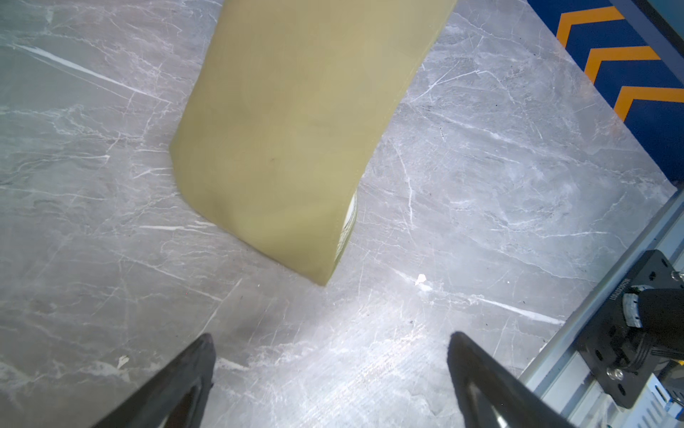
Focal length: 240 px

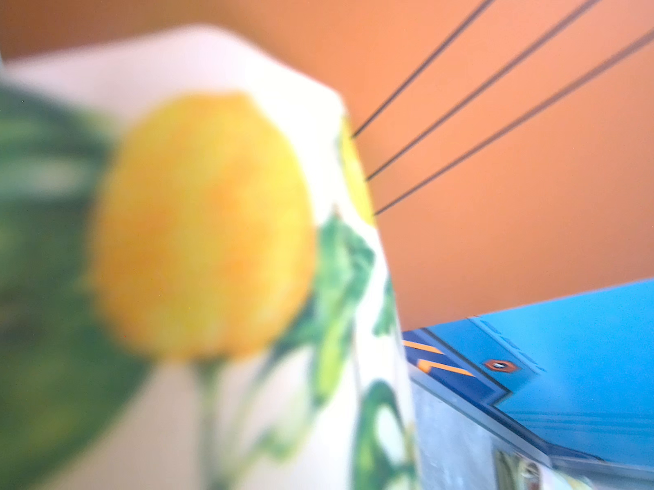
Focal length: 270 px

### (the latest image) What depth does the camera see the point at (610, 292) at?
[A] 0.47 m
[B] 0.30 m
B

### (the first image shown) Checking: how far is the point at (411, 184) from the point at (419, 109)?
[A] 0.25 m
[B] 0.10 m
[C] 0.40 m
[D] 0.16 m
B

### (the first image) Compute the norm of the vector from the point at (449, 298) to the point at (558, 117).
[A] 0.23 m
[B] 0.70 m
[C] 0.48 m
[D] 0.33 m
D

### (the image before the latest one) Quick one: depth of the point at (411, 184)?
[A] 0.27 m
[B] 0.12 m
A

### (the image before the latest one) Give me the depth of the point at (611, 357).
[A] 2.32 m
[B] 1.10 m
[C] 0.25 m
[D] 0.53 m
C

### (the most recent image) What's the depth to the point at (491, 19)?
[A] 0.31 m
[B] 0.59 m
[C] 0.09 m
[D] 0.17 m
D

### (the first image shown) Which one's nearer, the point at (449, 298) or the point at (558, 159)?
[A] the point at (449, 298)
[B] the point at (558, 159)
A

